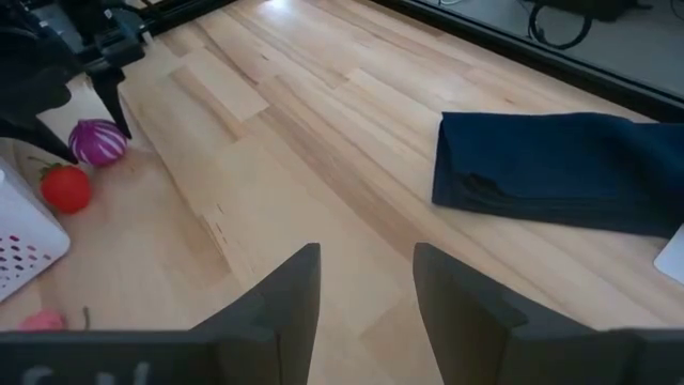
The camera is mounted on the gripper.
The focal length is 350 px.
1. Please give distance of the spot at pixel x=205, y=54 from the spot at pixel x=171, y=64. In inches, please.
2 in
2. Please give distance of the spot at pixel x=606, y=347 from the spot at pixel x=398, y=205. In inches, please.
10 in
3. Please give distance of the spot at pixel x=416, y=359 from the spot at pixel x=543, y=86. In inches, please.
13 in
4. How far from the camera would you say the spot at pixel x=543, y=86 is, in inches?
15 in
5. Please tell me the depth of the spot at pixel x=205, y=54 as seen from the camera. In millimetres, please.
509 mm
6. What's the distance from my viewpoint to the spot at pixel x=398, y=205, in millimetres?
301 mm
